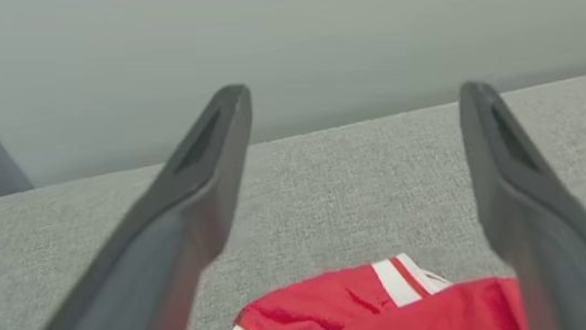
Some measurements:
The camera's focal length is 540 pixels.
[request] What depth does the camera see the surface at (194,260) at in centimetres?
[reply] 8.2 cm
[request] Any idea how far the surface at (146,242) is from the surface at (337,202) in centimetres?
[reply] 22.7 cm
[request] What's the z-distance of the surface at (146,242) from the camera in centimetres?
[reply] 7.5 cm
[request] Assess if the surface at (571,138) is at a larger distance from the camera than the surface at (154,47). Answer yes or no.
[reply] no
